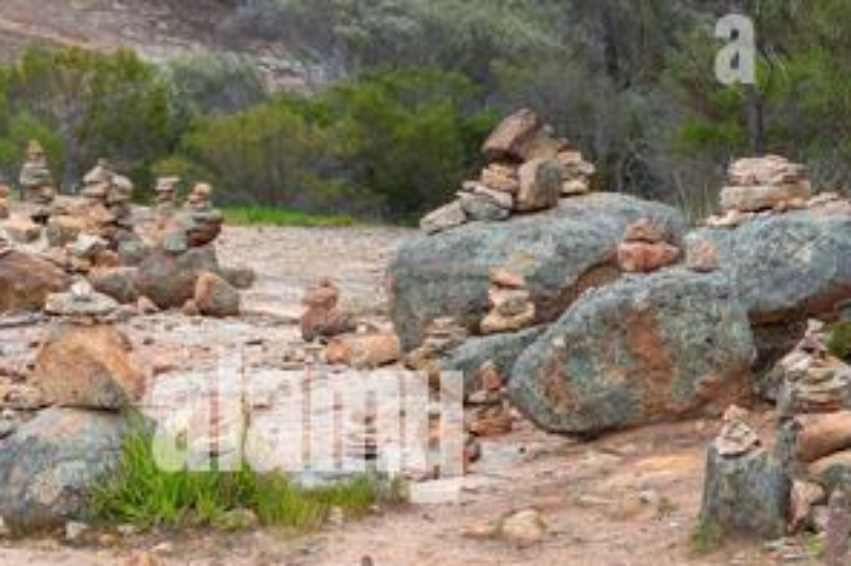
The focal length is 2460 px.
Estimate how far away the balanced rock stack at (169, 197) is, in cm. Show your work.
Endpoints: (169, 174), (164, 214)
True size ≈ 38.8 cm
Size in the image = √((169 - 164)² + (214 - 174)²) = 40 px
Distance from the camera = focal length × true size / size in the image = 2460 × 38.8 / 40 = 2386.2 cm
